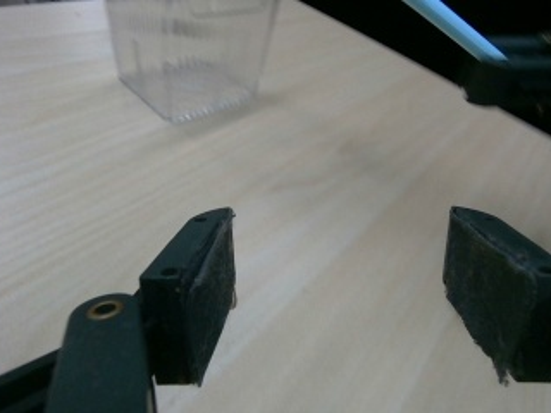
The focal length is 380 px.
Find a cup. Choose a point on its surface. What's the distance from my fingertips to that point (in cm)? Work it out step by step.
Where the fingertips would meet: pixel (343, 231), depth ≈ 11.4 cm
Cup: pixel (188, 43), depth ≈ 26.2 cm
Forward = object depth - fingertip depth = 26.2 - 11.4 = 14.8 cm
Right of the fingertips ≈ -9.6 cm
Down from the fingertips ≈ -12.2 cm
Distance = sqrt(forward^2 + right^2 + down^2) = sqrt(14.8^2 + (-9.6)^2 + (-12.2)^2) = 21.4 cm
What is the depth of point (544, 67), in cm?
17.4
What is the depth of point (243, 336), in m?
0.199
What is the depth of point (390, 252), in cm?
26.9
